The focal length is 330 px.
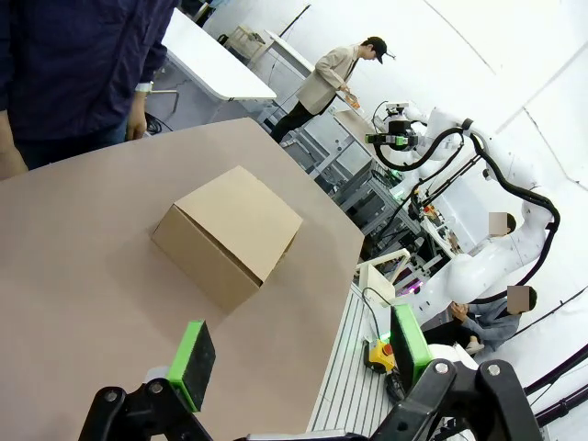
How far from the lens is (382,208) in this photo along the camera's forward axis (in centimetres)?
284.4

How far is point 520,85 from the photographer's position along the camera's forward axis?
3.227 m

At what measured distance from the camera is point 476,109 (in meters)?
3.566

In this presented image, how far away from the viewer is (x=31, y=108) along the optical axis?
16.72 inches

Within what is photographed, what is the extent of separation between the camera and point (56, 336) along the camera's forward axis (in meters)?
0.304

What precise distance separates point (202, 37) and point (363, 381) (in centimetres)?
161.2

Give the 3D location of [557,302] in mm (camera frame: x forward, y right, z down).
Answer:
(2351, 2443, 717)

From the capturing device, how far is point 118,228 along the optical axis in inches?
18.51

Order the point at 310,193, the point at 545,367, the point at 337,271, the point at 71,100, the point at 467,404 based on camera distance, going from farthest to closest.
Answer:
the point at 545,367 → the point at 310,193 → the point at 337,271 → the point at 71,100 → the point at 467,404

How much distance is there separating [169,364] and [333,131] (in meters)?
4.037

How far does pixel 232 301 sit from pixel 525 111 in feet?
14.487

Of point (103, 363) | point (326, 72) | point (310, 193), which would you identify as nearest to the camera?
point (103, 363)

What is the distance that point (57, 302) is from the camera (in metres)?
0.330

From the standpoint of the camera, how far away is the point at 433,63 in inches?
138.40

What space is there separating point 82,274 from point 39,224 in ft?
0.316

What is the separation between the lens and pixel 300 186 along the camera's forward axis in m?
1.050

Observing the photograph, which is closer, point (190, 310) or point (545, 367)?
point (190, 310)

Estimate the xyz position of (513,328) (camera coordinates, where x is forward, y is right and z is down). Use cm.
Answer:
(231.9, 186.4, 87.7)

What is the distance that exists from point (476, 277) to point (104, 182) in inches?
37.15

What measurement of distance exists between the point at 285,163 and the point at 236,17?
156.69 inches

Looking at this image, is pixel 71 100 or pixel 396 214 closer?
pixel 71 100

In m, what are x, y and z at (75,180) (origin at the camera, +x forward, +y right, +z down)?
(0.455, -0.353, -0.073)
